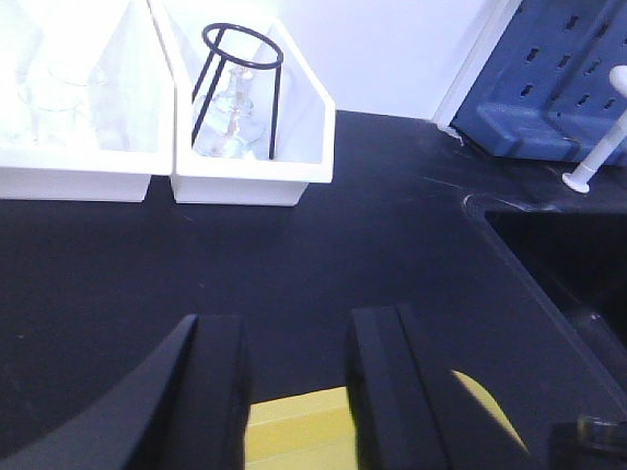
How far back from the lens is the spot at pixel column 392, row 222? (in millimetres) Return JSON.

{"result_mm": 611}

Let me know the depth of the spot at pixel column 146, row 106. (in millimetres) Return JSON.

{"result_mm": 474}

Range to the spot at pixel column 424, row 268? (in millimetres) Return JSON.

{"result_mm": 572}

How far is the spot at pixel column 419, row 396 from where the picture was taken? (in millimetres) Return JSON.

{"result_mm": 95}

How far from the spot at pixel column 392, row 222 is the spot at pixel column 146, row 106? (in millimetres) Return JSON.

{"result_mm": 292}

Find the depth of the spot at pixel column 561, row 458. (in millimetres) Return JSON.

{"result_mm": 270}

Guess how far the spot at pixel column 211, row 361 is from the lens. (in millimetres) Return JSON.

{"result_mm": 100}

